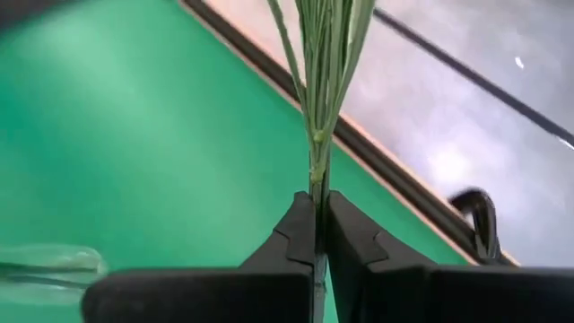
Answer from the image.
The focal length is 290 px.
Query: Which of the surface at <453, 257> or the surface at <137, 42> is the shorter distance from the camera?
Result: The surface at <453, 257>.
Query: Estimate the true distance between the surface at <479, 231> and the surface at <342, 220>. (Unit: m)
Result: About 0.329 metres.
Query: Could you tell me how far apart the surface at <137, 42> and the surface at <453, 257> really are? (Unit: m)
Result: About 0.515 metres.
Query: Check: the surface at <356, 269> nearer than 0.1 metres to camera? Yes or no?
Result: Yes.
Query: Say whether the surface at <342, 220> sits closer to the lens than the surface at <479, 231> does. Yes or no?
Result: Yes.
